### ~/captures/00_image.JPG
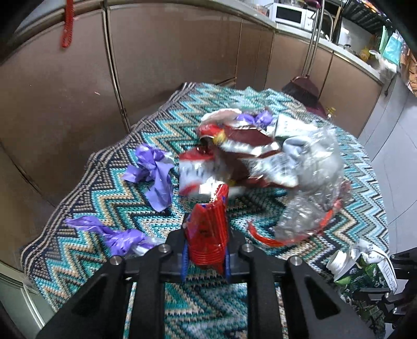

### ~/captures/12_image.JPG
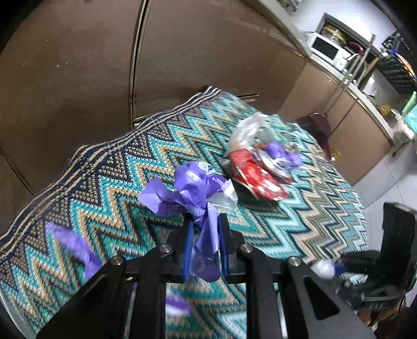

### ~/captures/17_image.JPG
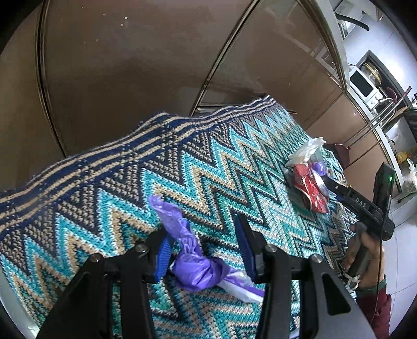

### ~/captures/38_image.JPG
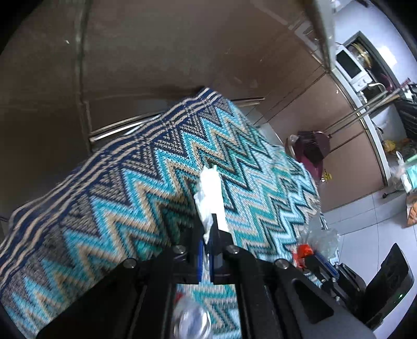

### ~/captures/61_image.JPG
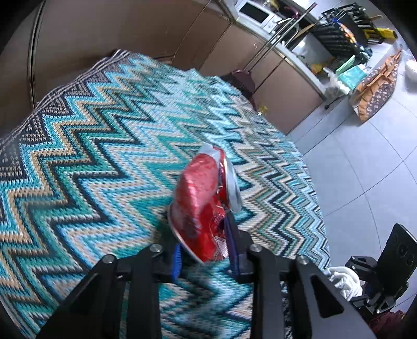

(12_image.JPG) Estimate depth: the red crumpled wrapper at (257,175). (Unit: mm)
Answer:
Approx. 195 mm.
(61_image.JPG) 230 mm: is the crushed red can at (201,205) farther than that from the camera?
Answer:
No.
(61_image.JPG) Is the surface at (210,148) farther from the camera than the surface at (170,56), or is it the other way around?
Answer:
The surface at (170,56).
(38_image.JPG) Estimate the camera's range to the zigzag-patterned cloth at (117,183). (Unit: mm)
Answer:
Approx. 144 mm.
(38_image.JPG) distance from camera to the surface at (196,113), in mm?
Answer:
Approx. 236 mm.
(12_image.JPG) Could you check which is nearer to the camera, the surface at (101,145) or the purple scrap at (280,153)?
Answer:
The surface at (101,145).
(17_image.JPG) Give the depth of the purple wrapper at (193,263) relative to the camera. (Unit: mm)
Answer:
Approx. 91 mm.
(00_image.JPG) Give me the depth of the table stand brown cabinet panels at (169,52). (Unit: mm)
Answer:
Approx. 309 mm.
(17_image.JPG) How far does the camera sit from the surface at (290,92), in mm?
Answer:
Approx. 422 mm.
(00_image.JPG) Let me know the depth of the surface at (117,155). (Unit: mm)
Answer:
Approx. 227 mm.
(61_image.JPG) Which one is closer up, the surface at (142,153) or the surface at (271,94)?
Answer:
The surface at (142,153).
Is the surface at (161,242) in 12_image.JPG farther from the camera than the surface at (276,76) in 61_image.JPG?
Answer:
No.
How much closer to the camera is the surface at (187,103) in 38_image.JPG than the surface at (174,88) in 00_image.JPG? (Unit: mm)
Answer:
171 mm.
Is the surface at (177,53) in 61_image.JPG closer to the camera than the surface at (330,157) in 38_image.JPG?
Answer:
Yes.
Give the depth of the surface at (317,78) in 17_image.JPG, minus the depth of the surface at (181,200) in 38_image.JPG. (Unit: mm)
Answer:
228 mm.
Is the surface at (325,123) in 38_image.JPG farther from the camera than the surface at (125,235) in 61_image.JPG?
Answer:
Yes.
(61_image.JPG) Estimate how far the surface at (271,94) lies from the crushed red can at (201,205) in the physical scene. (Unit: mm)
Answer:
Approx. 1242 mm.
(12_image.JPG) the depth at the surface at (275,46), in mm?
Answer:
Approx. 408 mm.
